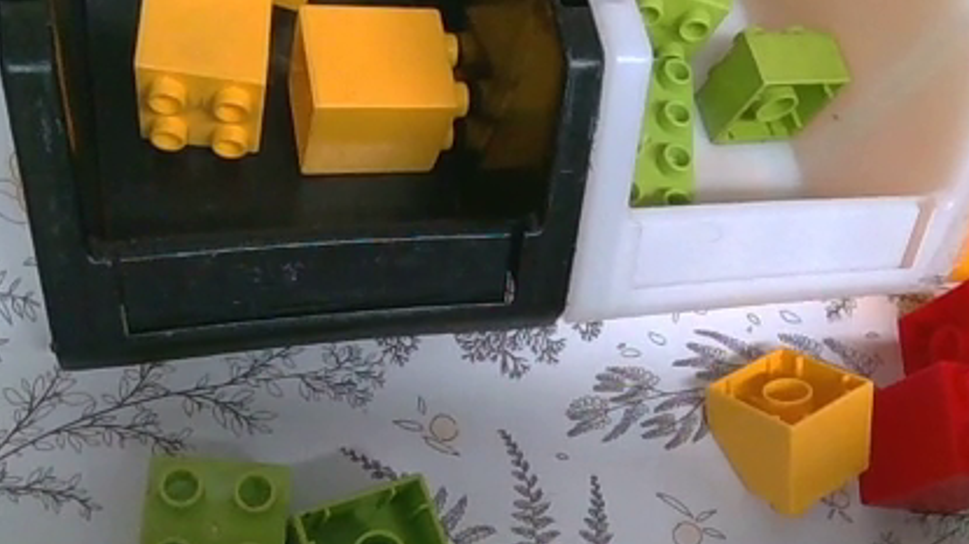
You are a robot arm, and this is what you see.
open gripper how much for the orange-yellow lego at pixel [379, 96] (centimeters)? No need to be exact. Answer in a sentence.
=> To fit around the orange-yellow lego at pixel [379, 96], the fingers should spread 5 cm.
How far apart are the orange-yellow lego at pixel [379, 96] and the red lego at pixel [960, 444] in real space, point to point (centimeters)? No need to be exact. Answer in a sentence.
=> The real-world distance between the orange-yellow lego at pixel [379, 96] and the red lego at pixel [960, 444] is approximately 17 cm.
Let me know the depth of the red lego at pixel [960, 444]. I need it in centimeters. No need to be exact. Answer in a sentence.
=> Measured from the camera, the red lego at pixel [960, 444] is 23 cm away.
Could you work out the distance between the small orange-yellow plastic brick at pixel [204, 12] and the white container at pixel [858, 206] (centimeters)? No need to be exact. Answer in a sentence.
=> The distance from the small orange-yellow plastic brick at pixel [204, 12] to the white container at pixel [858, 206] is 18 cm.
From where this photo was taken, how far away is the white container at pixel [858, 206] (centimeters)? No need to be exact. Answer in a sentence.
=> The white container at pixel [858, 206] lies at roughly 24 cm from the camera.
